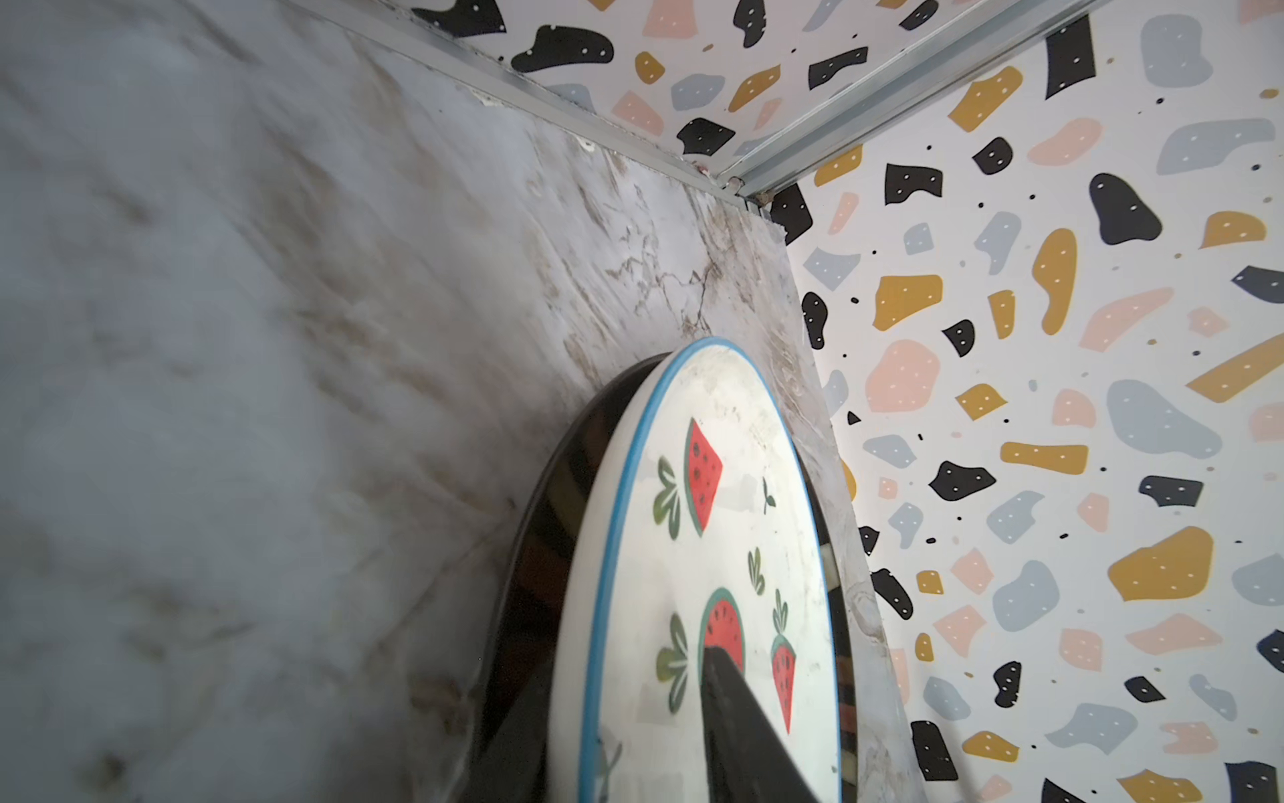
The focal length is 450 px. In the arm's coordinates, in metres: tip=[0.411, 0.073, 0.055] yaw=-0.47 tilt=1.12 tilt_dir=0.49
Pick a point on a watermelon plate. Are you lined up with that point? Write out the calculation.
Watermelon plate: pixel (723, 514)
Spot straight below the gripper: (630, 684)
Offset right in the image: about 0.057 m
Offset up in the image: about 0.042 m
Image right, in the arm's axes = (cos(yaw), sin(yaw)) = (cos(-0.47), sin(-0.47)) = (0.892, -0.453)
Image up, in the arm's axes = (-sin(yaw), cos(yaw)) = (0.453, 0.892)
Move = offset right * image right + offset up * image up = 0.057 * (0.892, -0.453) + 0.042 * (0.453, 0.892) = (0.070, 0.012) m
Goal = tip + move = (0.411, 0.073) + (0.070, 0.012) = (0.481, 0.085) m
Distance to move = sqrt(0.070^2 + 0.012^2) = 0.071 m
Lined up (within 0.02 m)? 0.071 >= 0.02, so no
